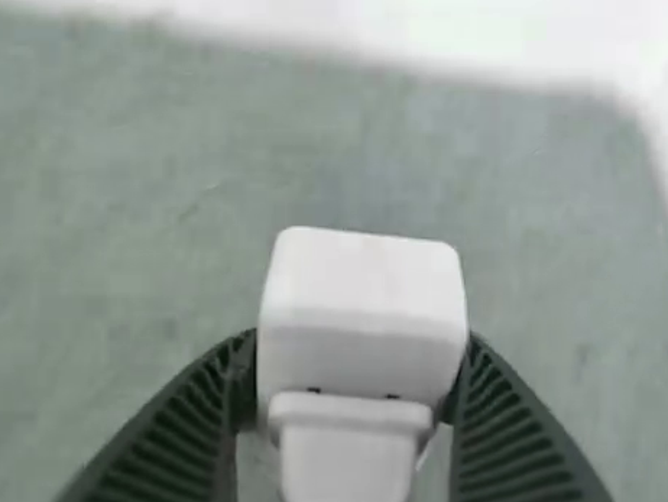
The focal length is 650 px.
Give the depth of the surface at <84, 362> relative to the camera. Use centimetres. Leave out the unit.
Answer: 23.5
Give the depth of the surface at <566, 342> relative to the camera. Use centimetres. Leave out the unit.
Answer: 31.9
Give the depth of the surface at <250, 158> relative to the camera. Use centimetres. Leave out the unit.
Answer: 29.4
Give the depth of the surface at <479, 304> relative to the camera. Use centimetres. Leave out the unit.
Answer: 30.9
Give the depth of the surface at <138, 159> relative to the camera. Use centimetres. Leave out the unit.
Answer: 27.4
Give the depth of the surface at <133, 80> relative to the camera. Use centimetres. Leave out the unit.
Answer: 28.9
